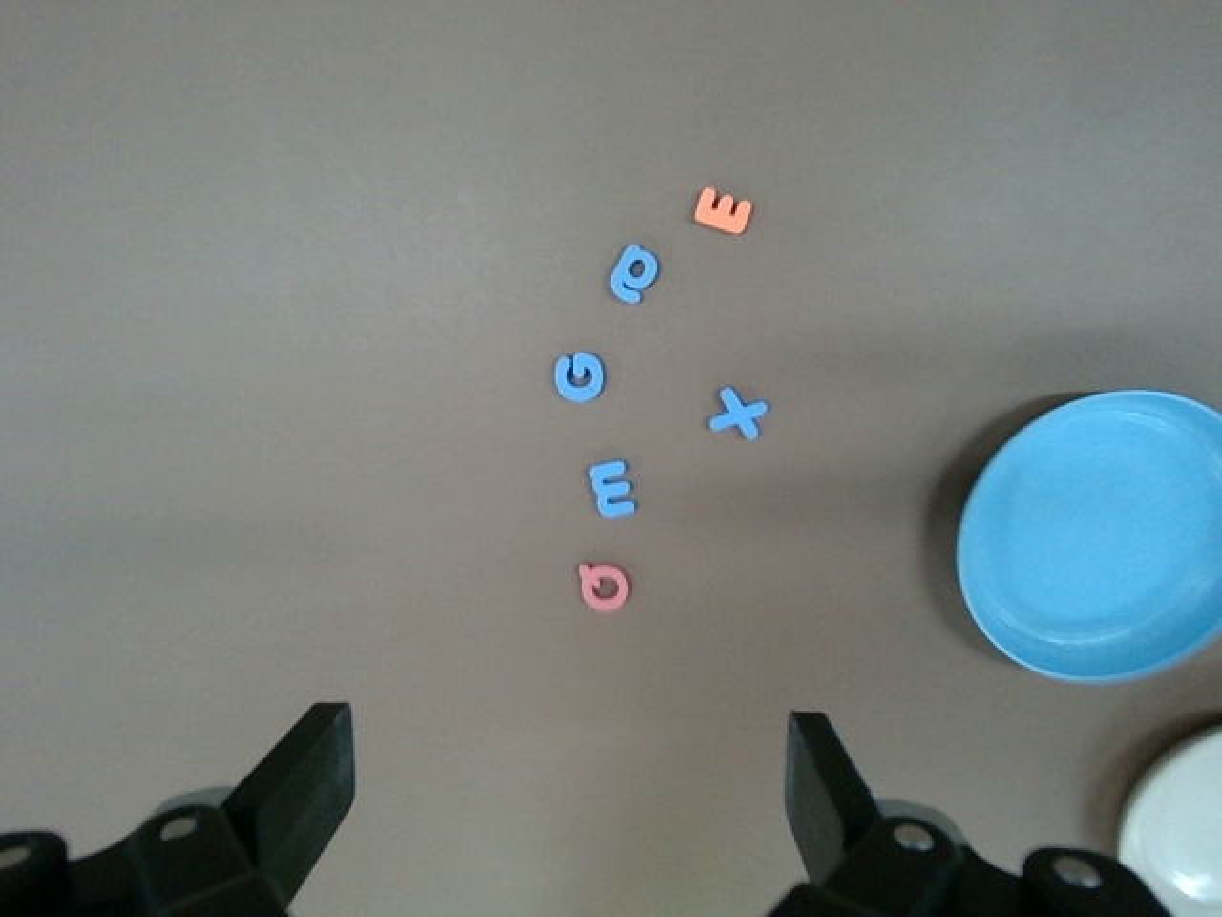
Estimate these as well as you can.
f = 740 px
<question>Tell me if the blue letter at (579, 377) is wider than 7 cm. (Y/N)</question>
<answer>N</answer>
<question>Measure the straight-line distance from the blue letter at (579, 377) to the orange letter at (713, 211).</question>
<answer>13.3 cm</answer>
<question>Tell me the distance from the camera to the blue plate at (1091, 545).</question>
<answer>49.7 cm</answer>
